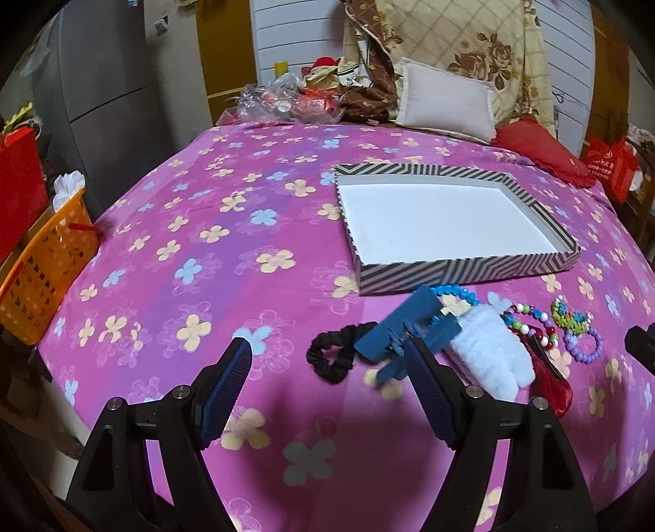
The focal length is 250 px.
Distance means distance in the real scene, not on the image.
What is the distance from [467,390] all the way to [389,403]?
108mm

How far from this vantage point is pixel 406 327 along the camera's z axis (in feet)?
0.50

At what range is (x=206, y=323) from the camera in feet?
0.71

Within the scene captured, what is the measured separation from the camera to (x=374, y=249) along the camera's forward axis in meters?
0.27

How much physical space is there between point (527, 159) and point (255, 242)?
2.513ft

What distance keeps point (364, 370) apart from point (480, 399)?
4.94 inches

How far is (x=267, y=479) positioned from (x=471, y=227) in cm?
35.7

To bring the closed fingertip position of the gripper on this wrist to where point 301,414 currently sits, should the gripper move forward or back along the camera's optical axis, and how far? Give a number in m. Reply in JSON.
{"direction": "forward", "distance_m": 0.031}

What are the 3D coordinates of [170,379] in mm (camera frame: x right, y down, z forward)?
(-139, 93, 176)

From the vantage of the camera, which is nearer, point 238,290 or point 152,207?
point 238,290

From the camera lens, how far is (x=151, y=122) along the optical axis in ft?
2.91

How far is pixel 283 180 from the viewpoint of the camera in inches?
15.73

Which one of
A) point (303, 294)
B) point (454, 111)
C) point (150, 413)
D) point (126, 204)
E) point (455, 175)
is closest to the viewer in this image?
point (150, 413)

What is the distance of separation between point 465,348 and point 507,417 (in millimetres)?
104

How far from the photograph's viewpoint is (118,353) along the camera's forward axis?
190 millimetres

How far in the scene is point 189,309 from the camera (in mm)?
229

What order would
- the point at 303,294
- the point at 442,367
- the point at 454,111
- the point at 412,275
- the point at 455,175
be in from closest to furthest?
1. the point at 442,367
2. the point at 412,275
3. the point at 303,294
4. the point at 455,175
5. the point at 454,111

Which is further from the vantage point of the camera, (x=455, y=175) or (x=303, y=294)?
(x=455, y=175)

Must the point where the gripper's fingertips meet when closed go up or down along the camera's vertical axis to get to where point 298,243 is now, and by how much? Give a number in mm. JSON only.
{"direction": "up", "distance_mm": 71}

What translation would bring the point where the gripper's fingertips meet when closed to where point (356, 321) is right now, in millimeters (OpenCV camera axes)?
(25, 6, 84)

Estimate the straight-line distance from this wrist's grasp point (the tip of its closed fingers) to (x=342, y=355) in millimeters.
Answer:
47

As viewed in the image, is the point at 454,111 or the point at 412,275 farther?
the point at 454,111

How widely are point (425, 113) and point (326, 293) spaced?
0.86 metres

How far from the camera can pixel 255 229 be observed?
12.30 inches

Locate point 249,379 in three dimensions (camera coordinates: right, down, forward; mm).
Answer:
(-62, 83, 181)

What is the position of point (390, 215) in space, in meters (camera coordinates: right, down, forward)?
(0.082, -0.079, 0.318)

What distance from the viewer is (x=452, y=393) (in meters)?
0.07
